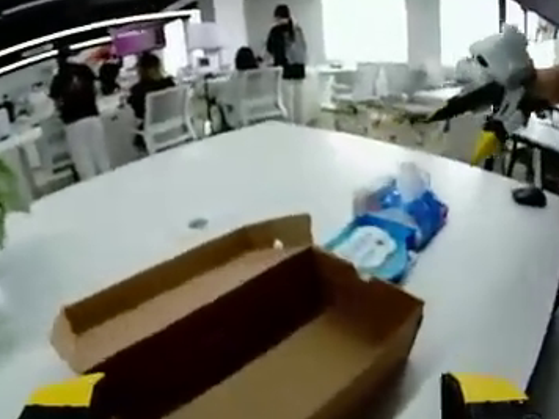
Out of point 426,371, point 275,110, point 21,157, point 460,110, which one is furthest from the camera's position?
point 275,110

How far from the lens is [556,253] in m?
0.451

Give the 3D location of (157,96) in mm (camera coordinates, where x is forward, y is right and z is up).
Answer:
(2471, -982, 931)

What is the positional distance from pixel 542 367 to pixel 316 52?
20.760 feet

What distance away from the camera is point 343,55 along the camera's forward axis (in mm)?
5395

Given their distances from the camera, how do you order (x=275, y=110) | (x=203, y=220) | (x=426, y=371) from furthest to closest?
1. (x=275, y=110)
2. (x=203, y=220)
3. (x=426, y=371)

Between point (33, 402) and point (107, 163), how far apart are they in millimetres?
2995

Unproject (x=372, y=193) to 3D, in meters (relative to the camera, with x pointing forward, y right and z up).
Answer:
(0.568, 0.164, 0.029)

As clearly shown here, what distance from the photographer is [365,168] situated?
2.762ft

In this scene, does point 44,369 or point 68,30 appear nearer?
point 44,369

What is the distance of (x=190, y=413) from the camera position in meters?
0.282

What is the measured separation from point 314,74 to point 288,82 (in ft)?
2.717

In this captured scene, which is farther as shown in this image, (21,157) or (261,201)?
(21,157)

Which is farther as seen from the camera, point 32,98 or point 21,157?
point 32,98

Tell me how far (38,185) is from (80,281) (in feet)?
9.593

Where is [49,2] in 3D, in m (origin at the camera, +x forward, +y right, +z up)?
(3.534, -3.603, 3.371)

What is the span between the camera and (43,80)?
478.9 centimetres

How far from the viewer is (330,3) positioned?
5.161 meters

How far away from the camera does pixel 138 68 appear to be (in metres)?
2.583

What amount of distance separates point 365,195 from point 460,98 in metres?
0.237

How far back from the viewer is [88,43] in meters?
5.297

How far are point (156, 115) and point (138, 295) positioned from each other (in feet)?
8.063

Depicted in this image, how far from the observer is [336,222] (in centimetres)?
61.0
